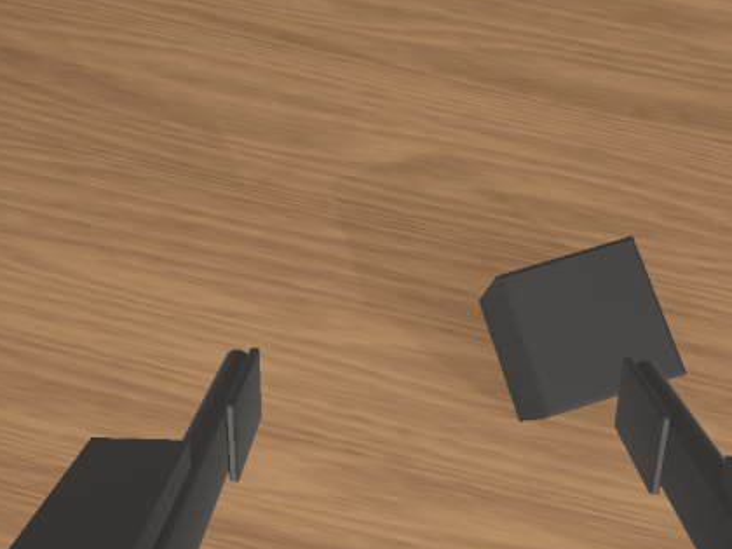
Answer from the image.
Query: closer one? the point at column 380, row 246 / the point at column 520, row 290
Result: the point at column 520, row 290
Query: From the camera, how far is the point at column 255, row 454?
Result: 238 millimetres
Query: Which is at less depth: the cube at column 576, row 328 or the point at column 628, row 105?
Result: the cube at column 576, row 328
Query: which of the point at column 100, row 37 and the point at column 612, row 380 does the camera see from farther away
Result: the point at column 100, row 37
